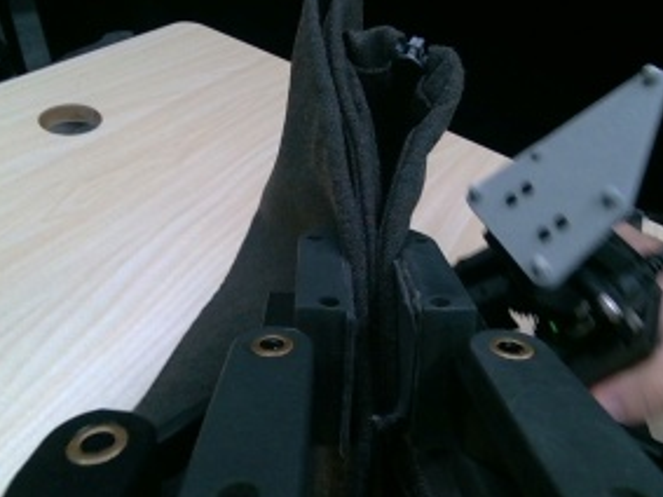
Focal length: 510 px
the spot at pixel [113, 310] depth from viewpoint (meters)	0.297
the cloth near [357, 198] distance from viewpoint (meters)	0.103
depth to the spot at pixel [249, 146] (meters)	0.441
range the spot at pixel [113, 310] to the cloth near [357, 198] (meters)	0.241
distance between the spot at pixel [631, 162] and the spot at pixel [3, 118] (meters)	0.445
